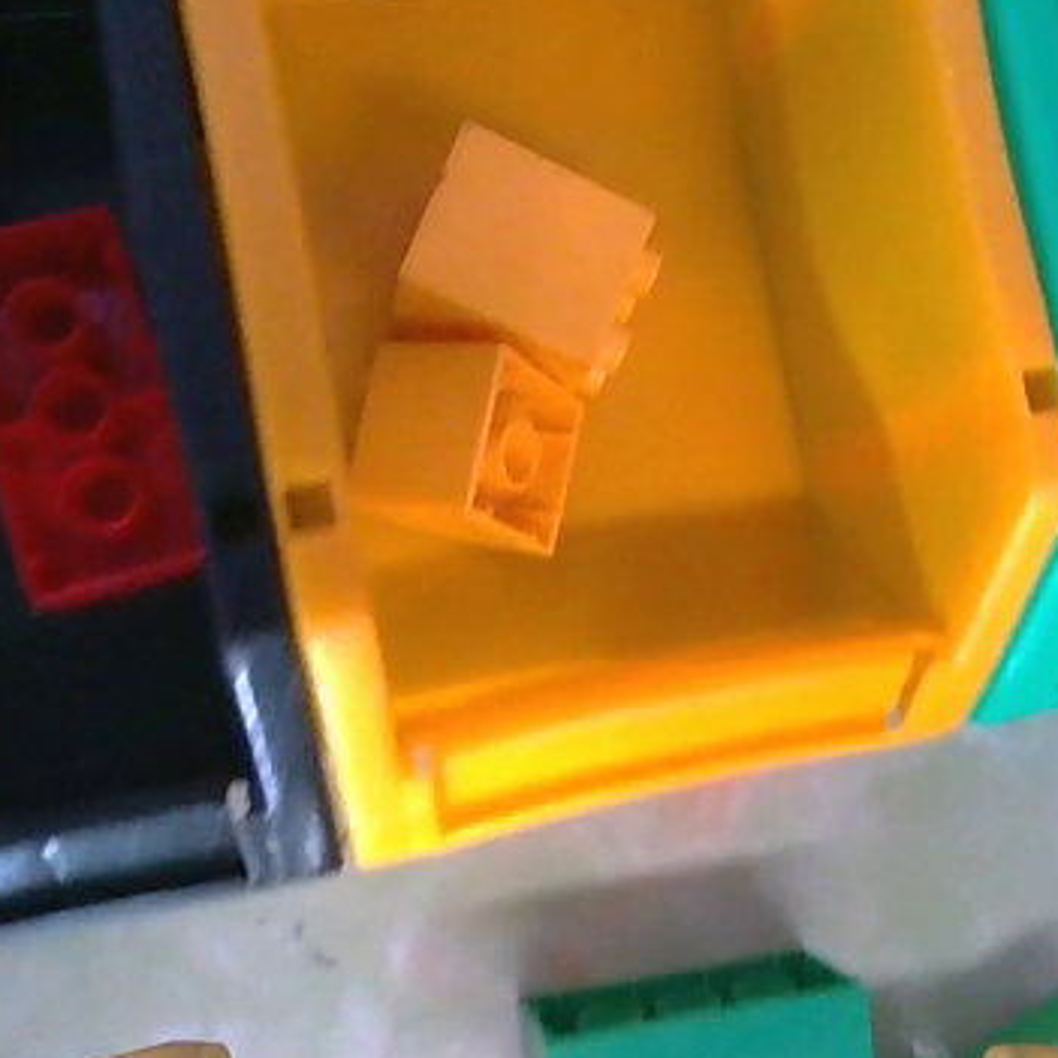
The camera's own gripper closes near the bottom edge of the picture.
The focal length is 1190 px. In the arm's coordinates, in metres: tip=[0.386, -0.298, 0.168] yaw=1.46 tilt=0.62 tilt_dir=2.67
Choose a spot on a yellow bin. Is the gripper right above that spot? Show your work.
Yellow bin: at (827, 477)
Going straight down, the gripper lands at: (445, 867)
Offset right in the picture ≈ 0.078 m
Offset up in the picture ≈ 0.076 m
Picture right, in the arm's axes = (cos(yaw), sin(yaw)) = (cos(1.46), sin(1.46)) = (0.111, 0.994)
Picture up, in the arm's axes = (-sin(yaw), cos(yaw)) = (-0.994, 0.111)
Move = offset right * picture right + offset up * picture up = 0.078 * (0.111, 0.994) + 0.076 * (-0.994, 0.111) = (-0.067, 0.086) m
Goal = tip + move = (0.386, -0.298) + (-0.067, 0.086) = (0.319, -0.212) m
Distance to move = sqrt((-0.067)^2 + 0.086^2) = 0.109 m
Lined up (within 0.02 m)? 0.109 >= 0.02, so no
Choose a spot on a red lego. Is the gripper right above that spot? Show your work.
Red lego: at (37, 299)
Going straight down, the gripper lands at: (445, 867)
Offset right in the picture ≈ -0.072 m
Offset up in the picture ≈ 0.097 m
Picture right, in the arm's axes = (cos(yaw), sin(yaw)) = (cos(1.46), sin(1.46)) = (0.111, 0.994)
Picture up, in the arm's axes = (-sin(yaw), cos(yaw)) = (-0.994, 0.111)
Move = offset right * picture right + offset up * picture up = -0.072 * (0.111, 0.994) + 0.097 * (-0.994, 0.111) = (-0.104, -0.061) m
Goal = tip + move = (0.386, -0.298) + (-0.104, -0.061) = (0.282, -0.359) m
Distance to move = sqrt((-0.104)^2 + (-0.061)^2) = 0.121 m
Lined up (within 0.02 m)? 0.121 >= 0.02, so no
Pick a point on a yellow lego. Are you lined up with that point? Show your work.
Yellow lego: at (535, 260)
Going straight down, the gripper lands at: (445, 867)
Offset right in the picture ≈ 0.012 m
Offset up in the picture ≈ 0.108 m
Picture right, in the arm's axes = (cos(yaw), sin(yaw)) = (cos(1.46), sin(1.46)) = (0.111, 0.994)
Picture up, in the arm's axes = (-sin(yaw), cos(yaw)) = (-0.994, 0.111)
Move = offset right * picture right + offset up * picture up = 0.012 * (0.111, 0.994) + 0.108 * (-0.994, 0.111) = (-0.106, 0.024) m
Goal = tip + move = (0.386, -0.298) + (-0.106, 0.024) = (0.280, -0.274) m
Distance to move = sqrt((-0.106)^2 + 0.024^2) = 0.109 m
Lined up (within 0.02 m)? 0.109 >= 0.02, so no
